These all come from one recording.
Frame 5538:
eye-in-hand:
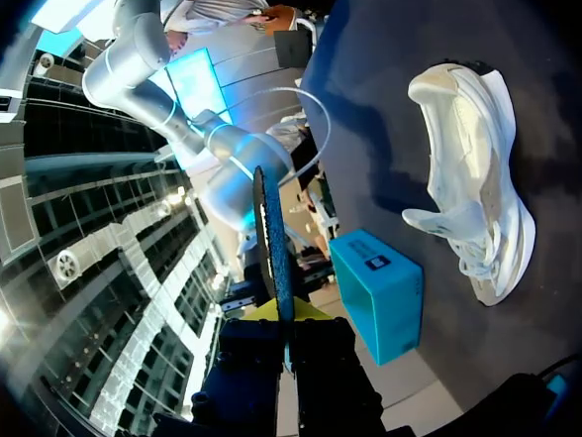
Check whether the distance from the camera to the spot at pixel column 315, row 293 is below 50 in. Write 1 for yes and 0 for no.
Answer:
0
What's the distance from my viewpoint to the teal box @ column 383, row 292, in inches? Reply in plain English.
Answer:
The distance between the camera and the teal box @ column 383, row 292 comes out to 16 in.
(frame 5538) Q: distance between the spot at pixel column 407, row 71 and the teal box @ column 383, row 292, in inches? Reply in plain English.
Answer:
The 3D distance between the spot at pixel column 407, row 71 and the teal box @ column 383, row 292 comes to 17 in.
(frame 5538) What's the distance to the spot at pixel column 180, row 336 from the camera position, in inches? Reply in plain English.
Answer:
From where the picture was taken, the spot at pixel column 180, row 336 is about 142 in away.
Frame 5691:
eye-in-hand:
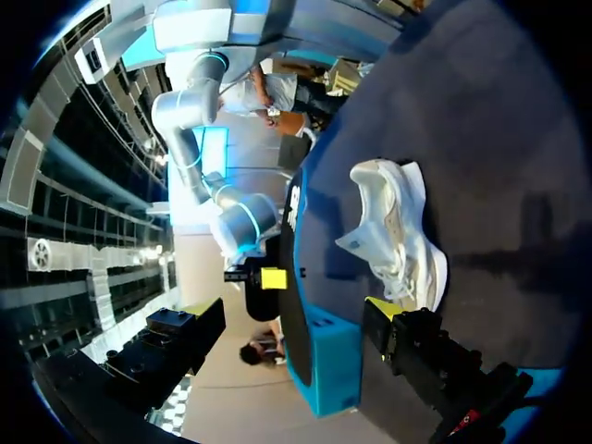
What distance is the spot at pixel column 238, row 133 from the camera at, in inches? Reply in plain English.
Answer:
The camera sees the spot at pixel column 238, row 133 at a depth of 84 in.
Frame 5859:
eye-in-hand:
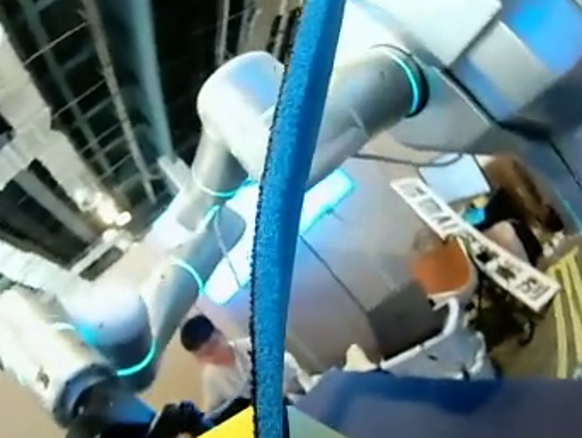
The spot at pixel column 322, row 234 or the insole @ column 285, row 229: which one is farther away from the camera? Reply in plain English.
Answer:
Comparing the insole @ column 285, row 229 and the spot at pixel column 322, row 234, the more distant object is the spot at pixel column 322, row 234.
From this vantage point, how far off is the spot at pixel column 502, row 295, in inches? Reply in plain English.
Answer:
The distance between the camera and the spot at pixel column 502, row 295 comes out to 71 in.
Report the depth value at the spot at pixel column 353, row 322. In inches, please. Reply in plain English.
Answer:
The range from the camera to the spot at pixel column 353, row 322 is 85 in.
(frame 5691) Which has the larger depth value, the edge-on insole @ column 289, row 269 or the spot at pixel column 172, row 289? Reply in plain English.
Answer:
Of the edge-on insole @ column 289, row 269 and the spot at pixel column 172, row 289, the one with the larger depth is the spot at pixel column 172, row 289.
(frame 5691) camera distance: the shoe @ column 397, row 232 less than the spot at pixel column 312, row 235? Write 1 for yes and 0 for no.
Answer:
1
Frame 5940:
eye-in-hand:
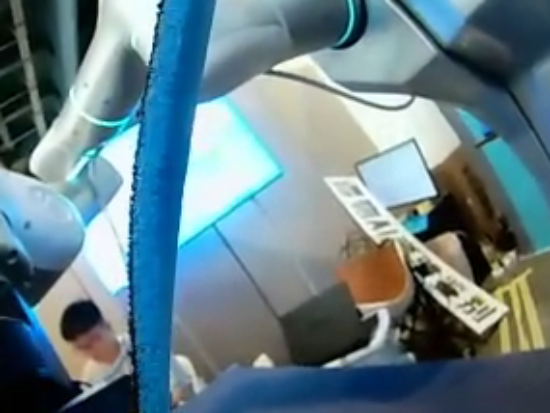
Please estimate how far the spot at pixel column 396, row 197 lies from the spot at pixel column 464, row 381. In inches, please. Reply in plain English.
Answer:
A string stretched from the spot at pixel column 396, row 197 to the spot at pixel column 464, row 381 would measure 93 in.
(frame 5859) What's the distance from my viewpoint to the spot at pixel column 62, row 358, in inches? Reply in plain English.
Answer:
Measured from the camera, the spot at pixel column 62, row 358 is 11 in away.
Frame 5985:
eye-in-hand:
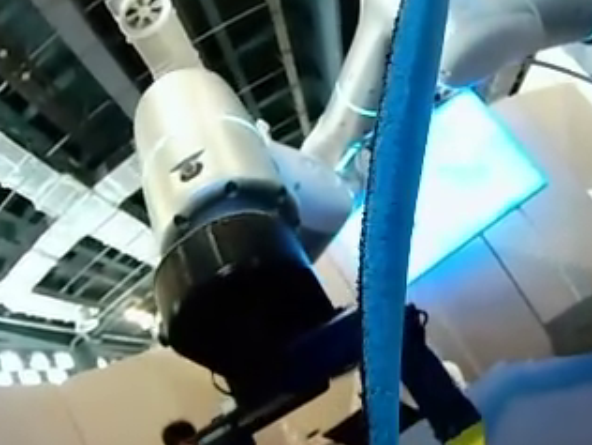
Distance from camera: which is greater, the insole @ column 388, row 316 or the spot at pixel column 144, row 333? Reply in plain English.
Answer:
Between the insole @ column 388, row 316 and the spot at pixel column 144, row 333, the greater distance from the camera belongs to the spot at pixel column 144, row 333.
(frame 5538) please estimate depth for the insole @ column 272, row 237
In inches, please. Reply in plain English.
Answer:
The camera is separated from the insole @ column 272, row 237 by 3 in.
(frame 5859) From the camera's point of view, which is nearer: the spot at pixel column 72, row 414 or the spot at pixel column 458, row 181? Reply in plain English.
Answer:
Of the spot at pixel column 72, row 414 and the spot at pixel column 458, row 181, the camera is closer to the spot at pixel column 72, row 414.
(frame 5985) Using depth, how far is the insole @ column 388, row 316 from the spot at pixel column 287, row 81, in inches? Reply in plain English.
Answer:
The spot at pixel column 287, row 81 lies at a distance from the insole @ column 388, row 316 of about 232 in.
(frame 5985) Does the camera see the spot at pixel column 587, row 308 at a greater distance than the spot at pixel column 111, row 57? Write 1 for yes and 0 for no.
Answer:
0
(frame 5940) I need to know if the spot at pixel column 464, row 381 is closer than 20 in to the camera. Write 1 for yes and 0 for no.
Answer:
1
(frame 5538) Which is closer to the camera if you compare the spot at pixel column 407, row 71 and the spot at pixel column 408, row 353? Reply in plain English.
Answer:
Of the spot at pixel column 408, row 353 and the spot at pixel column 407, row 71, the one nearer the lens is the spot at pixel column 407, row 71.
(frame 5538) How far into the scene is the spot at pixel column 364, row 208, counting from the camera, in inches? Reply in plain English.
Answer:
The distance between the lens and the spot at pixel column 364, row 208 is 26 in.
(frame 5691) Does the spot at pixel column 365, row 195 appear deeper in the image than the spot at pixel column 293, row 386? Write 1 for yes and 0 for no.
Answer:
0
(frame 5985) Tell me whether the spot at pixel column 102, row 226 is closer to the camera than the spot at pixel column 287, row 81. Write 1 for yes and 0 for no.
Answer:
1
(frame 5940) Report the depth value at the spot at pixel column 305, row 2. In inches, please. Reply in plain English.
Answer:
The camera sees the spot at pixel column 305, row 2 at a depth of 18 in.
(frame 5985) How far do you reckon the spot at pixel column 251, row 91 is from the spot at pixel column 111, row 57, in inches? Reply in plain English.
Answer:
Taking depth into account, the spot at pixel column 251, row 91 and the spot at pixel column 111, row 57 are 90 in apart.
